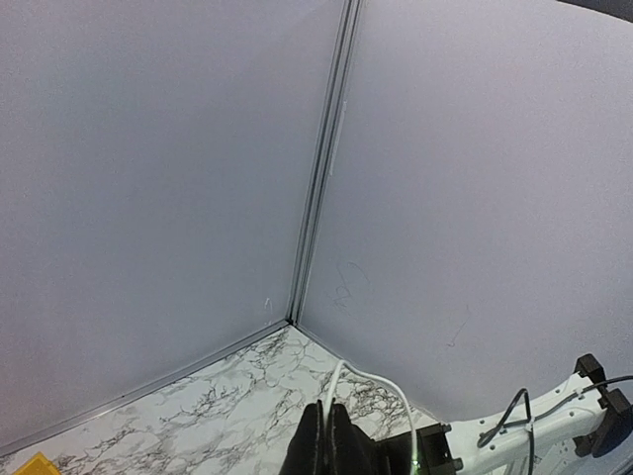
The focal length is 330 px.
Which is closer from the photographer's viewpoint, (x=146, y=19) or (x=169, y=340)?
(x=146, y=19)

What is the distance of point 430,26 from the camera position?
1.878 ft

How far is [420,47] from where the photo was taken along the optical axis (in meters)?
0.601

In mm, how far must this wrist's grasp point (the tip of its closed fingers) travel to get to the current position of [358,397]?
724

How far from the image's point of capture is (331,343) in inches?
36.86

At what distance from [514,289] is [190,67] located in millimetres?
721

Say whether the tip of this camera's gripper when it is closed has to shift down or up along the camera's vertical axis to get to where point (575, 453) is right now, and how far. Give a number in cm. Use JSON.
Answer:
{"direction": "down", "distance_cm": 22.1}

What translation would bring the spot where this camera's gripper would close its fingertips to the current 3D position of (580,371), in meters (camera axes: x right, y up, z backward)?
(0.298, -0.095, -0.195)

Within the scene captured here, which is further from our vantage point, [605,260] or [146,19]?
[605,260]

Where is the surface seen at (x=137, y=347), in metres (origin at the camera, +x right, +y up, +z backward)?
(-0.381, -0.213, -0.595)

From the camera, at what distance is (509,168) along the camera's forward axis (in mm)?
552

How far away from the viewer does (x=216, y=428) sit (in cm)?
58.8

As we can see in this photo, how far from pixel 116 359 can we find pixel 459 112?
846mm

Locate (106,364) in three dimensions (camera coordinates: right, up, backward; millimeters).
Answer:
(-432, -240, -541)

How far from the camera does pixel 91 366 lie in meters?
0.513

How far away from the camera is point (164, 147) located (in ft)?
1.619

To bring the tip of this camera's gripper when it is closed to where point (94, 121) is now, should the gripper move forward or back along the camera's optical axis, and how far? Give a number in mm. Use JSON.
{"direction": "forward", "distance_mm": 290}

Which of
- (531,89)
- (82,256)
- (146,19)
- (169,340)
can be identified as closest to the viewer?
(146,19)

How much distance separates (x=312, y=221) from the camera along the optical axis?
873 millimetres

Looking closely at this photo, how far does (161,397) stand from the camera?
621 mm

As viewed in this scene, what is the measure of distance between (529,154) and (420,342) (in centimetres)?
48.8

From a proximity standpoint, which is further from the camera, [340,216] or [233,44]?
[340,216]

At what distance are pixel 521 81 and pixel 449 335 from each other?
0.557m

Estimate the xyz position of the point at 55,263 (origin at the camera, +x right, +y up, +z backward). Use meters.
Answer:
(-0.418, -0.031, -0.407)

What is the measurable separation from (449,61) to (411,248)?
411mm

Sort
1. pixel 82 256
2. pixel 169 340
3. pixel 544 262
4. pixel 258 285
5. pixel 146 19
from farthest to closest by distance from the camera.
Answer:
pixel 258 285, pixel 169 340, pixel 544 262, pixel 82 256, pixel 146 19

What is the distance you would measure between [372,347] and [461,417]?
0.302 meters
